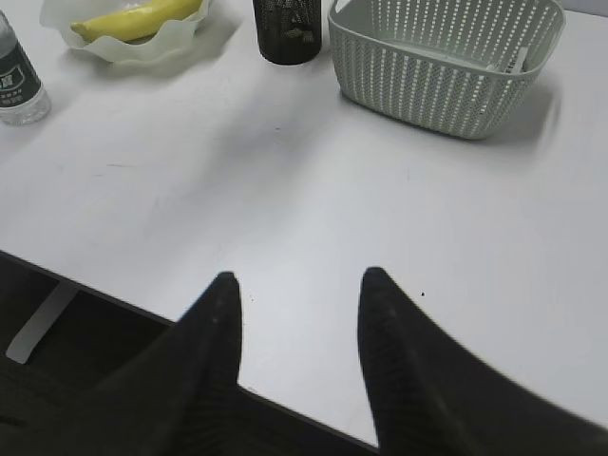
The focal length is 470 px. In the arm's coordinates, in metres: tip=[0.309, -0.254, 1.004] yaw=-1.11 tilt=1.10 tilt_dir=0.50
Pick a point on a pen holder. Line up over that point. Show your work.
Pen holder: at (287, 28)
Going straight down, the gripper lands: below the image
Gap right in the image ≈ -0.021 m
Gap up in the image ≈ 0.417 m
Image right, in the arm's axes = (cos(yaw), sin(yaw)) = (cos(-1.11), sin(-1.11)) = (0.445, -0.896)
Image up, in the arm's axes = (-sin(yaw), cos(yaw)) = (0.896, 0.445)
Move = gap right × image right + gap up × image up = -0.021 × (0.445, -0.896) + 0.417 × (0.896, 0.445) = (0.364, 0.204) m
New position = tip + move = (0.309, -0.254) + (0.364, 0.204) = (0.673, -0.050) m
Distance to move = √(0.364² + 0.204²) = 0.417 m
Lined up before the move (within 0.02 m)? 0.417 ≥ 0.02, so no
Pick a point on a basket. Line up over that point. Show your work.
Basket: at (437, 77)
Going straight down, the gripper lands: below the image
Gap right in the image ≈ 0.111 m
Gap up in the image ≈ 0.281 m
Image right, in the arm's axes = (cos(yaw), sin(yaw)) = (cos(-1.11), sin(-1.11)) = (0.445, -0.896)
Image up, in the arm's axes = (-sin(yaw), cos(yaw)) = (0.896, 0.445)
Move = gap right × image right + gap up × image up = 0.111 × (0.445, -0.896) + 0.281 × (0.896, 0.445) = (0.301, 0.026) m
New position = tip + move = (0.309, -0.254) + (0.301, 0.026) = (0.610, -0.228) m
Distance to move = √(0.301² + 0.026²) = 0.302 m
Lined up before the move (within 0.02 m)? 0.302 ≥ 0.02, so no
